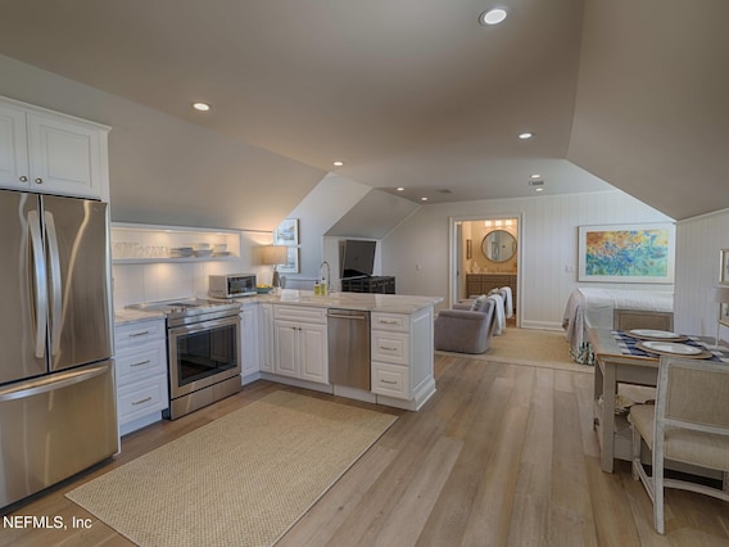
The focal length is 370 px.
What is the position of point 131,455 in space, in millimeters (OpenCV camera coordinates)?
(-1736, 1354, 2716)

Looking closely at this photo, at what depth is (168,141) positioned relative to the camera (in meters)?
3.11

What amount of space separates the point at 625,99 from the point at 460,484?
8.40 ft

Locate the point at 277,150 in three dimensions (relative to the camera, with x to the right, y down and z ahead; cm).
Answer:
(-91, -129, 383)

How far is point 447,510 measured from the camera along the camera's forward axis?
2.10 meters

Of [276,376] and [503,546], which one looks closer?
[503,546]

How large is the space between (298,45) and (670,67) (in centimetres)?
174

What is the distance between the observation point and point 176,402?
10.8ft

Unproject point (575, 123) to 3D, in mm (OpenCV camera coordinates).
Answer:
(1781, -1261, 3091)

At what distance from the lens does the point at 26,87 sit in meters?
2.29

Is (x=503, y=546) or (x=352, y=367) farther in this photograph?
(x=352, y=367)

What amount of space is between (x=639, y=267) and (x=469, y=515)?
5.86 m

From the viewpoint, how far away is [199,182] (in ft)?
12.3

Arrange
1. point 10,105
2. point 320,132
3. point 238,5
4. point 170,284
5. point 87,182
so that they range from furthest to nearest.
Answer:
point 170,284 > point 320,132 > point 87,182 > point 10,105 > point 238,5

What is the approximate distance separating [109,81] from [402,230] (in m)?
6.49

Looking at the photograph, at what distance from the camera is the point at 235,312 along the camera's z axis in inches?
152

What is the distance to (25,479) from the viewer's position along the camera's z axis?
85.3 inches

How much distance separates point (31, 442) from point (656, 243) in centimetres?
790

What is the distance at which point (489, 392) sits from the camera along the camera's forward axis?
387 cm

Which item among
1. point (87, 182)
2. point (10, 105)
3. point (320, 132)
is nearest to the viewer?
point (10, 105)

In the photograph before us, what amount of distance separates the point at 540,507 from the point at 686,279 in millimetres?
3034

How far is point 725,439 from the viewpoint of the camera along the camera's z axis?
190 cm

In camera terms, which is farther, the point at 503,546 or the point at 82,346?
the point at 82,346
